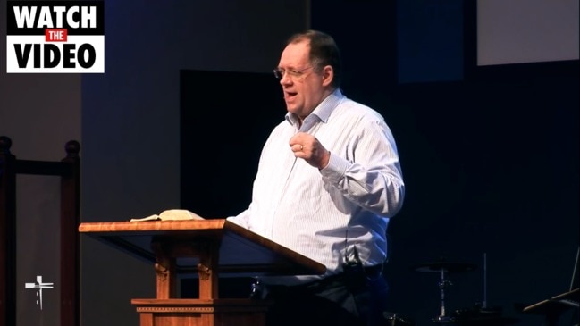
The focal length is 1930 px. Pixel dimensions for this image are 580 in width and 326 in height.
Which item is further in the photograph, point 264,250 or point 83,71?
point 83,71

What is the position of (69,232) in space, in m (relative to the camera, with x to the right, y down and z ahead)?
(-1.25, 0.40, 10.95)

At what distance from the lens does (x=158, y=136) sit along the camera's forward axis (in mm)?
11680

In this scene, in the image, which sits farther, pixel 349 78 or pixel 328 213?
pixel 349 78

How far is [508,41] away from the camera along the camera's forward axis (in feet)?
35.0

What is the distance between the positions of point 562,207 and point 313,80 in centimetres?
597

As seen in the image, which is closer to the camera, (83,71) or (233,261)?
(233,261)

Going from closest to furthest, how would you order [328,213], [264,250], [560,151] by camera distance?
[264,250], [328,213], [560,151]

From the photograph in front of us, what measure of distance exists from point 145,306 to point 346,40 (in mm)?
7246

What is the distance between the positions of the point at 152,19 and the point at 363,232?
6808 mm

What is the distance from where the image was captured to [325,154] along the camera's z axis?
462cm

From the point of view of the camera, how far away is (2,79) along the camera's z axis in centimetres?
1191

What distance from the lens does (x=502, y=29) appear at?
10.7 metres

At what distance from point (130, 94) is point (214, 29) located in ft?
2.36

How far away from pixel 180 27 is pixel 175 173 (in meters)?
0.91

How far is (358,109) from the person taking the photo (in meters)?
5.35

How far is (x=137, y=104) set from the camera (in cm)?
1163

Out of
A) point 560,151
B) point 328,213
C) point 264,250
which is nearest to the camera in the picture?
point 264,250

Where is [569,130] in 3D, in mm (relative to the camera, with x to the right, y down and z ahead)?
(1612, -185, 11125)

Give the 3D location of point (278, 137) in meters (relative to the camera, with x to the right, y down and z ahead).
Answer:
(-0.03, -0.08, 5.76)

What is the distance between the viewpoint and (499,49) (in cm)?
1074

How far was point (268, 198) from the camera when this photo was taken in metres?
5.39

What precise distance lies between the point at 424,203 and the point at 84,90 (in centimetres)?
214
